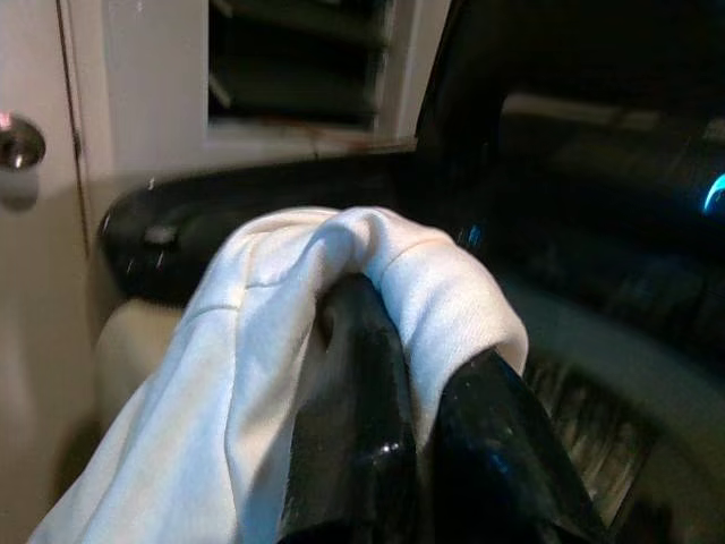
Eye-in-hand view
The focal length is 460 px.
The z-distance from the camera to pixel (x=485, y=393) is 6.0 centimeters.
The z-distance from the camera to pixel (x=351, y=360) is 6.7 centimeters.
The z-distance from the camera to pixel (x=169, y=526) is 9.1 centimeters.
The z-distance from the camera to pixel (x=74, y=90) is 49.3 centimeters.
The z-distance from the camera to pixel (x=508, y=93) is 53.8 centimeters.
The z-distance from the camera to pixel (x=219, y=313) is 11.5 centimeters.
